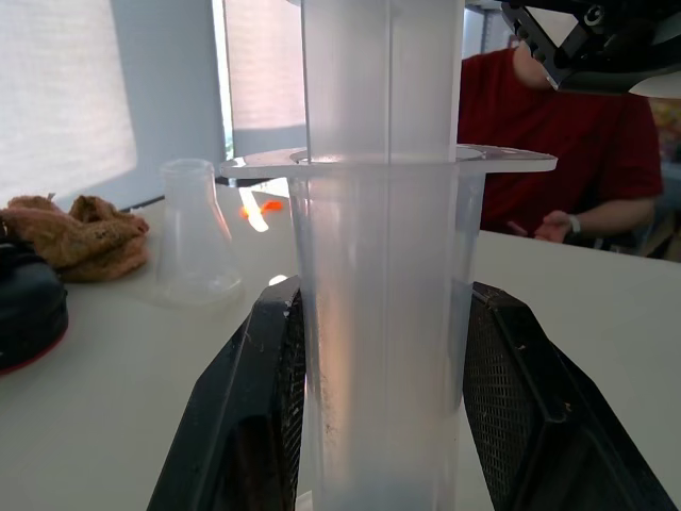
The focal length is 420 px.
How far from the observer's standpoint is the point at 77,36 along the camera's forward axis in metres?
0.714

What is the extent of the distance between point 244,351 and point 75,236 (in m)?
0.464

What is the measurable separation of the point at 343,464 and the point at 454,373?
33mm

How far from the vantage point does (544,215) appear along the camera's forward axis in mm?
923

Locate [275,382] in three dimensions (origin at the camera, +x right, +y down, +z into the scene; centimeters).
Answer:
(-1.0, 1.8, 6.2)

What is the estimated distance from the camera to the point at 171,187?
38.9cm

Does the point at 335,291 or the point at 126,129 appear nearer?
the point at 335,291

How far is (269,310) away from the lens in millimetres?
78

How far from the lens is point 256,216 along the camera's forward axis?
2.103 ft

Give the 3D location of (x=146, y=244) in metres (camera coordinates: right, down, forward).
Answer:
(-0.242, -0.017, 0.522)

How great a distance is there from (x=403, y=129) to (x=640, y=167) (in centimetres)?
101.5

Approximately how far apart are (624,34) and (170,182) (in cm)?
36.3

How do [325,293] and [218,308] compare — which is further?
[218,308]

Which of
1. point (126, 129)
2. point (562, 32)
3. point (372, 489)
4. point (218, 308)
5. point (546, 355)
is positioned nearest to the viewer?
point (546, 355)

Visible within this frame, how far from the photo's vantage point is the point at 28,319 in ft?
1.108

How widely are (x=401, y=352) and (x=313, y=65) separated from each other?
5.6 centimetres

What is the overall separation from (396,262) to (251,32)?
1.119 m

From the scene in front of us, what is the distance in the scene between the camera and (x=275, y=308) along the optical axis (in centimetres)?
7.9

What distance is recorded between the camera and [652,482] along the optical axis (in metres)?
0.055

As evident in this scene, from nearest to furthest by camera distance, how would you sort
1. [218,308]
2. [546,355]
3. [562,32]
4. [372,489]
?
[546,355] < [372,489] < [562,32] < [218,308]

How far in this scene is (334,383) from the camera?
89 mm

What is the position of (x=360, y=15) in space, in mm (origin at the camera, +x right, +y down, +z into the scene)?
(3, -40, 68)

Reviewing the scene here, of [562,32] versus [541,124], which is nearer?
[562,32]
